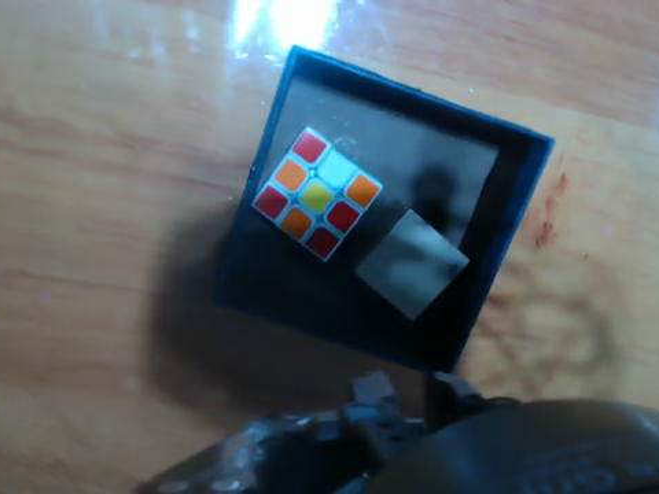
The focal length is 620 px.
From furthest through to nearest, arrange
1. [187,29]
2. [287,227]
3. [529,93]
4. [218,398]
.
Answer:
[218,398]
[529,93]
[187,29]
[287,227]

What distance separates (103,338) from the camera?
16.62 inches

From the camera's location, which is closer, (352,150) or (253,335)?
(352,150)

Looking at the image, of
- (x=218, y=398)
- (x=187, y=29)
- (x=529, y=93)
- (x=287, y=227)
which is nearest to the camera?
(x=287, y=227)

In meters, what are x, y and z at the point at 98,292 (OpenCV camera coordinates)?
(-0.157, 0.031, 0.415)

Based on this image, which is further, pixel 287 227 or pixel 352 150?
pixel 352 150

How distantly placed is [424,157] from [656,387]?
0.810ft

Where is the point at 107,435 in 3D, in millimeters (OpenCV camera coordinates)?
(-159, 135, 439)

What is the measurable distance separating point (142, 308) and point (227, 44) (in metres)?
0.183

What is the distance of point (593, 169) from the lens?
0.425m

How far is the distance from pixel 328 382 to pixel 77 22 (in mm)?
288

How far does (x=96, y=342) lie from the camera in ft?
1.386

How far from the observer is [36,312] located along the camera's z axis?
1.358ft

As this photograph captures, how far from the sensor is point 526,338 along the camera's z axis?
0.450 m

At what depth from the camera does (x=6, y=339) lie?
416mm

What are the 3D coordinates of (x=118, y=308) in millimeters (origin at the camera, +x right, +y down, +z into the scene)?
(-144, 42, 418)

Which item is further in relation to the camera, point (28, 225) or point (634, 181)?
point (634, 181)

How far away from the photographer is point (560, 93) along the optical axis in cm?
41.2

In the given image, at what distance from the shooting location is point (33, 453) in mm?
437

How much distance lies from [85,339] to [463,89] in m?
0.303

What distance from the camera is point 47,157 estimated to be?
0.391m

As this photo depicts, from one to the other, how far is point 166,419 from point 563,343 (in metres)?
0.289

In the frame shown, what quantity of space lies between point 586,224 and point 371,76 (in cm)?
20.3
